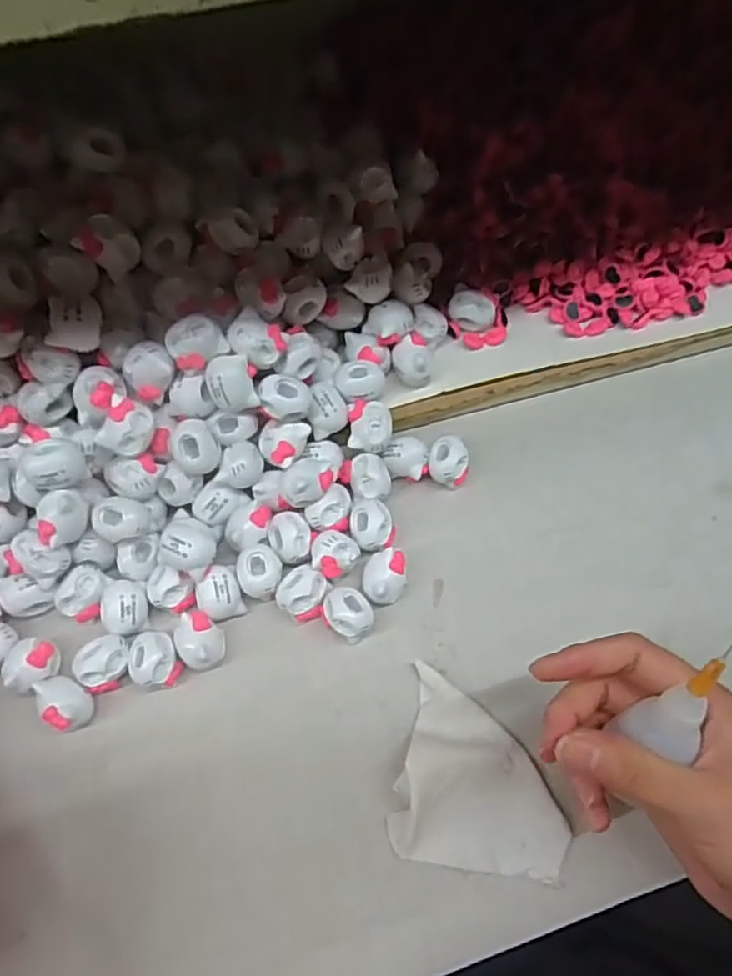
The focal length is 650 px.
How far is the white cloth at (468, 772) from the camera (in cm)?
28.6
